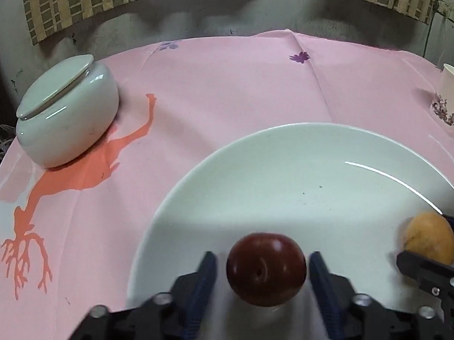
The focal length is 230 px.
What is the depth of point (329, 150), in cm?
16.9
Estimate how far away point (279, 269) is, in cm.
9.6
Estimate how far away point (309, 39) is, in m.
0.336
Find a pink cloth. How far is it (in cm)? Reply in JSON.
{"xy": [69, 227], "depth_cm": 13.7}
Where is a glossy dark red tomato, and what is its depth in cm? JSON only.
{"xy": [266, 266], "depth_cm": 9.6}
